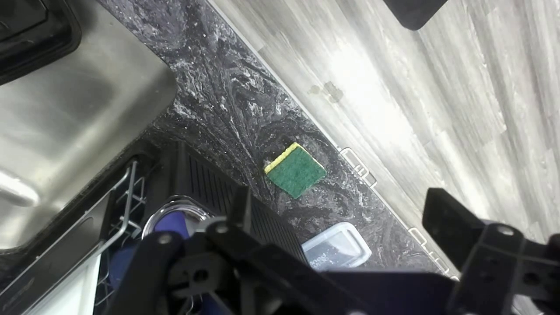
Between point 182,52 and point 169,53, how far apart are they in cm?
1.6

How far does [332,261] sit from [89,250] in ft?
1.62

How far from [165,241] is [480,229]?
0.12 meters

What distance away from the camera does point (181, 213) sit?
13.34 inches

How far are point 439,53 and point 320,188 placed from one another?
4.204 feet

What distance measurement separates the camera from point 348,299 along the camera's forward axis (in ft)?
0.24

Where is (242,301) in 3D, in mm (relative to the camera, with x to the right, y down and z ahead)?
(-12, 45, 101)

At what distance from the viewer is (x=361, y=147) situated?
171.7cm

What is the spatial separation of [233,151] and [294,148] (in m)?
0.09

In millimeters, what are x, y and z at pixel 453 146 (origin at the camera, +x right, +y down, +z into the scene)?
(1037, -75, 1918)

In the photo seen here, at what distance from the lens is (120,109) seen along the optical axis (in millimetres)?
531

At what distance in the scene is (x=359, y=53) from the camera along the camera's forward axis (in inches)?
55.04

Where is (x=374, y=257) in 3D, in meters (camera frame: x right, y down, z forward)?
(0.217, 0.227, 0.741)

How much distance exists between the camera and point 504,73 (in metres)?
1.70

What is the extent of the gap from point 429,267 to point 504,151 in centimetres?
167.4

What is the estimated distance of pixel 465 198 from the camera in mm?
2272

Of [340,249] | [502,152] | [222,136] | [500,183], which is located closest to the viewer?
[222,136]

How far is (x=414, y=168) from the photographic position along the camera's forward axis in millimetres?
1933

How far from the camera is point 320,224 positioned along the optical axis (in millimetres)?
624

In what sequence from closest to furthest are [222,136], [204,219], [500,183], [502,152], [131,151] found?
[204,219] → [131,151] → [222,136] → [502,152] → [500,183]

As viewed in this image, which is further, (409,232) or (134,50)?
(409,232)

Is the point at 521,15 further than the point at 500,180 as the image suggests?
No

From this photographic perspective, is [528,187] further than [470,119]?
Yes
